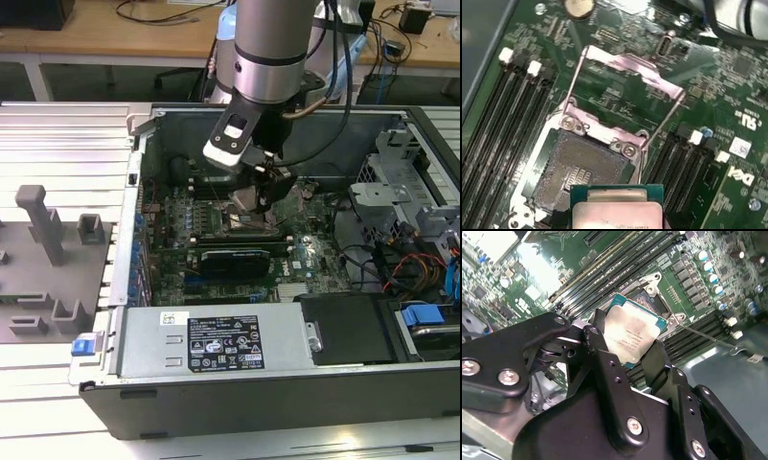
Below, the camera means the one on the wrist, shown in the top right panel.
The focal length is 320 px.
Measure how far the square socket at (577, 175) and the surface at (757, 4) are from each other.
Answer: ~7 inches
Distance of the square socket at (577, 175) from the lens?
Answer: ~9 inches
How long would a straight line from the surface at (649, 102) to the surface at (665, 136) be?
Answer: ~1 inch
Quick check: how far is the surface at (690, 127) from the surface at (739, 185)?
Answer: ~2 inches
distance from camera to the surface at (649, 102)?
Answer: ~9 inches
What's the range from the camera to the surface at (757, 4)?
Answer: ~9 inches
